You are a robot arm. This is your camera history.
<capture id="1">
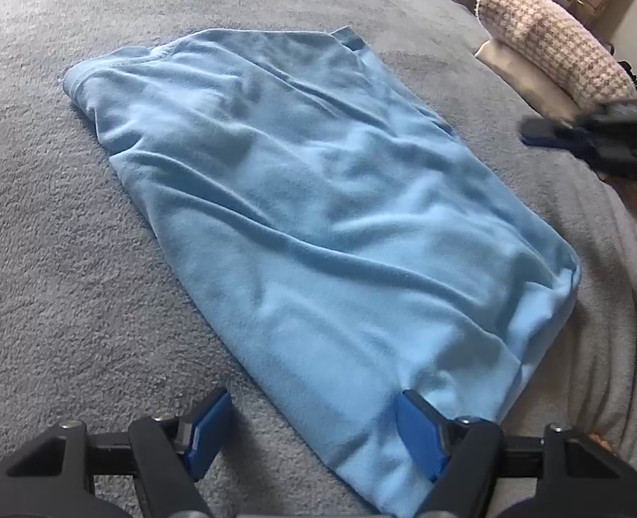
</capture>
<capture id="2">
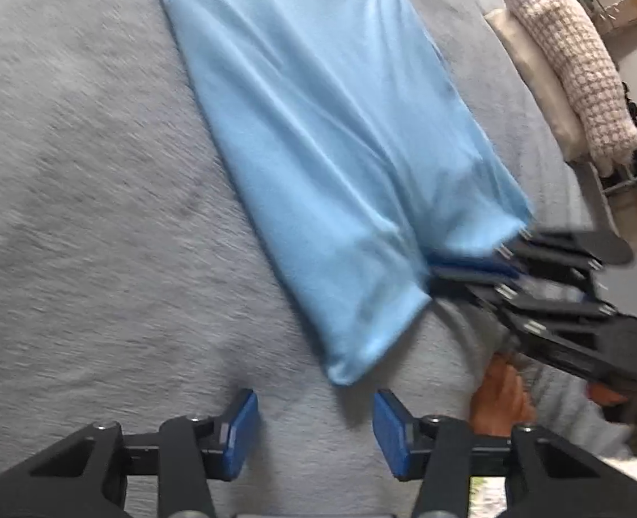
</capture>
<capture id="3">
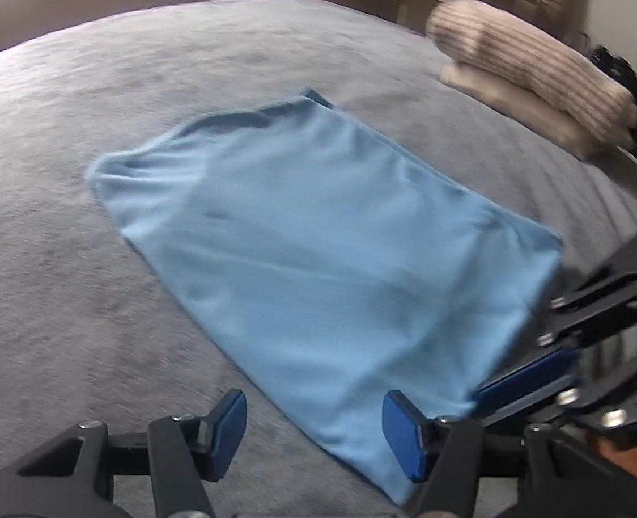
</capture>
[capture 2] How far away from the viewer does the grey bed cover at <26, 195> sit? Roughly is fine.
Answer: roughly 13 cm
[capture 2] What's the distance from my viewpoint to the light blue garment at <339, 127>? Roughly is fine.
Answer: roughly 20 cm
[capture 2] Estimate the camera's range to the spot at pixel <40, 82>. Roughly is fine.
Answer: roughly 13 cm
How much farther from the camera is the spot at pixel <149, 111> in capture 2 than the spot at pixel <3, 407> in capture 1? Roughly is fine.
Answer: 5 cm
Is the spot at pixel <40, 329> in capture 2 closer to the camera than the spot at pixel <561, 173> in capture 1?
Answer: yes
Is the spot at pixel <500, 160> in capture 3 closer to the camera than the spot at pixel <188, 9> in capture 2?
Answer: no
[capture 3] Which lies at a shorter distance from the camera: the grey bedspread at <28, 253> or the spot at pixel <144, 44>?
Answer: the grey bedspread at <28, 253>
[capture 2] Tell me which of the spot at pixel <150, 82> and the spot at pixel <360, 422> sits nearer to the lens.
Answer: the spot at pixel <150, 82>
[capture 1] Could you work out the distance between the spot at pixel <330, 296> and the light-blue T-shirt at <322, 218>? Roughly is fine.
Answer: roughly 4 cm
